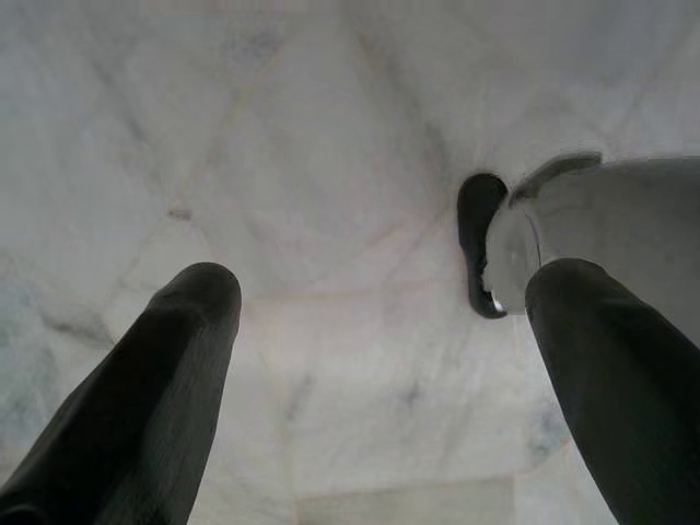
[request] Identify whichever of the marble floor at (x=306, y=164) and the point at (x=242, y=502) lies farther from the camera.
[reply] the point at (x=242, y=502)
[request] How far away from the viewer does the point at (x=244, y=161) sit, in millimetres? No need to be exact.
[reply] 578 mm
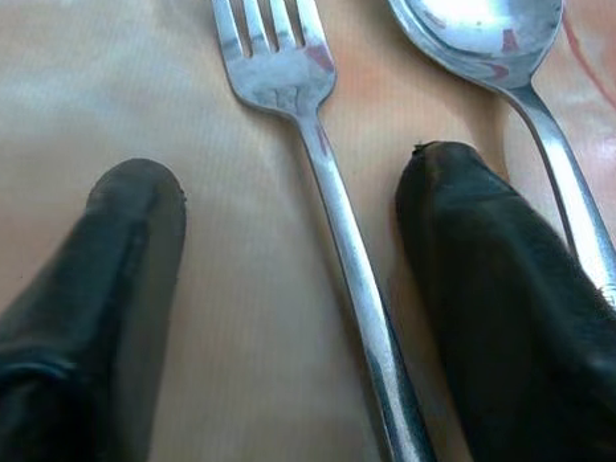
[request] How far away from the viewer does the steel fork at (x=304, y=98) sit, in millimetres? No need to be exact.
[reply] 112 mm
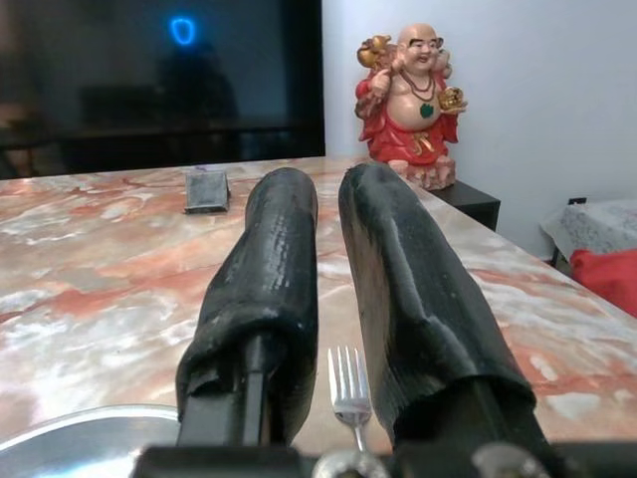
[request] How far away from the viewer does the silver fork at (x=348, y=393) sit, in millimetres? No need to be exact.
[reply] 261 mm
